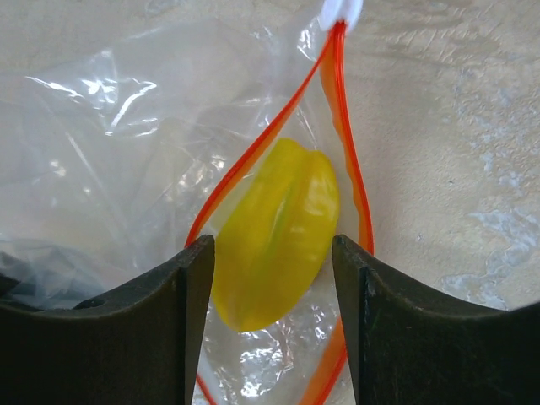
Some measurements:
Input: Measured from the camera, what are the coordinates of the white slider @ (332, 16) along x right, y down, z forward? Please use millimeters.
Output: [30, -101, 174]
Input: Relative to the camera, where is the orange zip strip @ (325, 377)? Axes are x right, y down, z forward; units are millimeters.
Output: [28, 98, 189]
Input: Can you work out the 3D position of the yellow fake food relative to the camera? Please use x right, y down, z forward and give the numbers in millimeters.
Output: [0, 14, 145]
